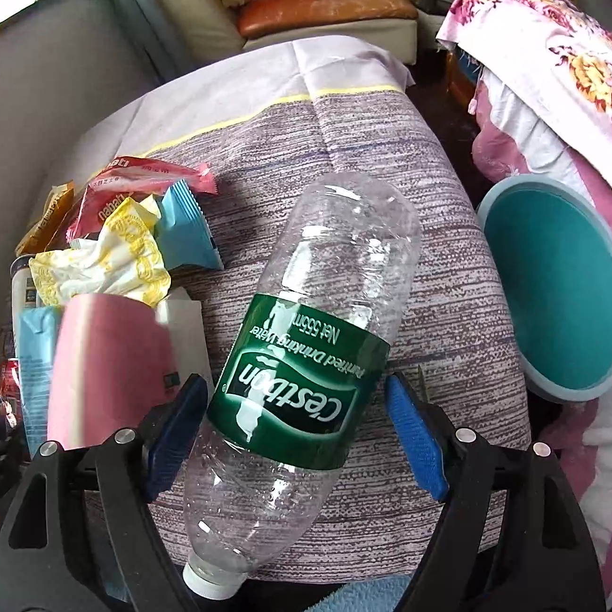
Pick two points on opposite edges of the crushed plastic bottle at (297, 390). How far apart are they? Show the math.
True span ≈ 5.1 cm
Edges: (226, 362), (360, 416)
Apparent span = √((360 − 226)² + (416 − 362)²) = 144 px
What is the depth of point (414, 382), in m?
0.140
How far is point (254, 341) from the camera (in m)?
0.096
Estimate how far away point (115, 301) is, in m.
0.120
